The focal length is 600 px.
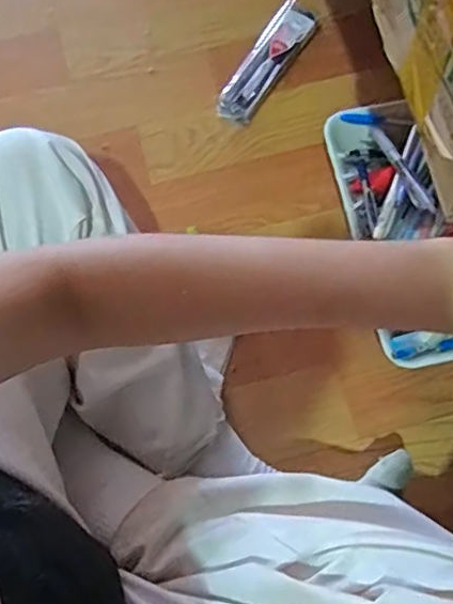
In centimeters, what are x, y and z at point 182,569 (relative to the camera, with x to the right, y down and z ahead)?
(-3.5, 20.9, 46.9)

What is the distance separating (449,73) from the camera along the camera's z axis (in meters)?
0.330

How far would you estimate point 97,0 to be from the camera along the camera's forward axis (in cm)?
75.7

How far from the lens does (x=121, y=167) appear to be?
0.693 m

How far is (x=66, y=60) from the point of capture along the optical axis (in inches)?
29.12

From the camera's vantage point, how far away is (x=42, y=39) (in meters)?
0.746

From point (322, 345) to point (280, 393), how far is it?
6.8 centimetres

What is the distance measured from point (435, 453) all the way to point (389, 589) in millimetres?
237

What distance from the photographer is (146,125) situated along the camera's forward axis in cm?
70.9

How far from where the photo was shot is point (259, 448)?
60.6 cm

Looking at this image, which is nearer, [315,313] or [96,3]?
[315,313]

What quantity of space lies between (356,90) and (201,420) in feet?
1.440

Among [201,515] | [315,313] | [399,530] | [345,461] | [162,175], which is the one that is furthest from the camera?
[162,175]

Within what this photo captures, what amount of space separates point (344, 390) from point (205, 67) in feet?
1.394

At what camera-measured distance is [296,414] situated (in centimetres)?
61.5

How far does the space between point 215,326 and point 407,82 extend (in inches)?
8.48

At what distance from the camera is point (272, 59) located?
0.706 meters

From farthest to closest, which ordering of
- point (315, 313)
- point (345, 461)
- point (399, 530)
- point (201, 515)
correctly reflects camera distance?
1. point (345, 461)
2. point (201, 515)
3. point (399, 530)
4. point (315, 313)

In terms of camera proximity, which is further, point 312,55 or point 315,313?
point 312,55

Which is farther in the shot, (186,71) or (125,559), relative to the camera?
(186,71)

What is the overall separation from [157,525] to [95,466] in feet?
0.278

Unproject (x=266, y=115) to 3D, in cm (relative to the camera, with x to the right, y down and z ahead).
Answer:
(4.8, -22.1, 71.7)

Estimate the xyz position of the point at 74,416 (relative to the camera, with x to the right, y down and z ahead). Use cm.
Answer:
(-13.7, 10.3, 54.0)
